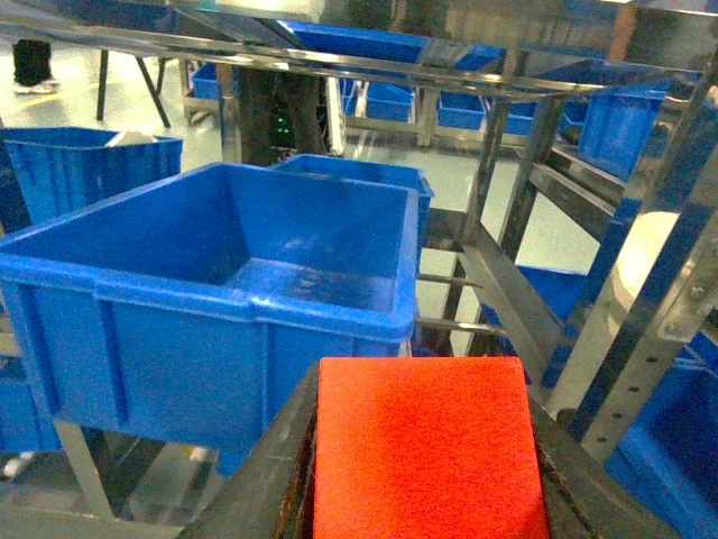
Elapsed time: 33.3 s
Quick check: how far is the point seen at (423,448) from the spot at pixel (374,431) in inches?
0.3
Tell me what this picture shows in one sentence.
A bright red-orange block-like object is in the foreground, with blue plastic bins and shiny metal framework behind it.
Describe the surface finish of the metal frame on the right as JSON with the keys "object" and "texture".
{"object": "metal frame", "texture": "smooth and shiny"}
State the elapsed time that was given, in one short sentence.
The elapsed time is 33.3 s.
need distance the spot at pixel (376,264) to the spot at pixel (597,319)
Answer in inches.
16.2
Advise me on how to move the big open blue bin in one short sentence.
Grip it firmly by the rim on opposite sides and keep it level as you lift.
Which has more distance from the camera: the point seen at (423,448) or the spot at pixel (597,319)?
spot at pixel (597,319)
